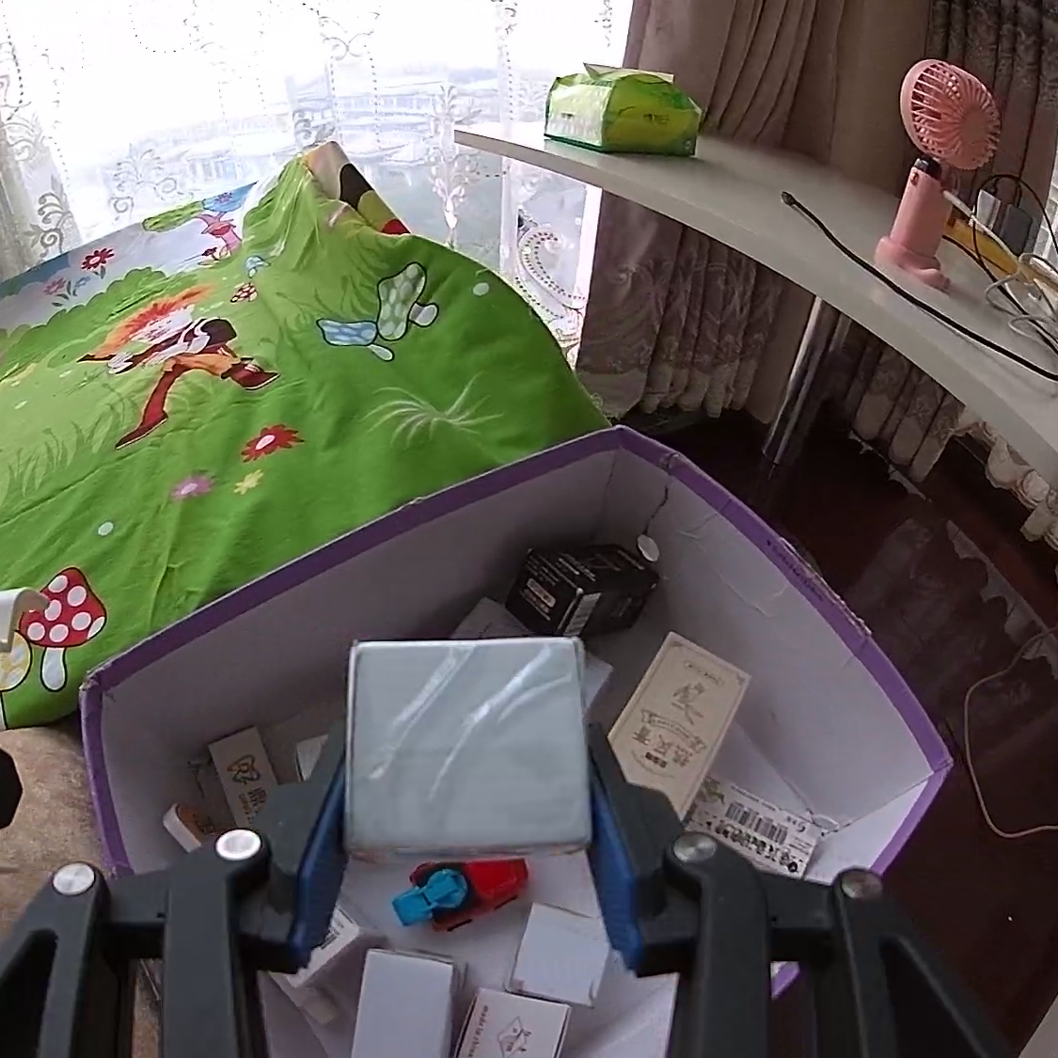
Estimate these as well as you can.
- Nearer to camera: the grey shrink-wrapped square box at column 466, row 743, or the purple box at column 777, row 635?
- The grey shrink-wrapped square box
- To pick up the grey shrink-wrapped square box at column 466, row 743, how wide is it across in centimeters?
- About 4.3 centimetres
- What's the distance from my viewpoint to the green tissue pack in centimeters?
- About 38.5 centimetres
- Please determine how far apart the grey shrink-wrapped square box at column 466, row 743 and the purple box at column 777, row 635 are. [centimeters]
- About 22.6 centimetres
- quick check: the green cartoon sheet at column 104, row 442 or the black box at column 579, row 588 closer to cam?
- The black box
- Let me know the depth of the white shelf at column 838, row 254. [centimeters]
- About 29.0 centimetres
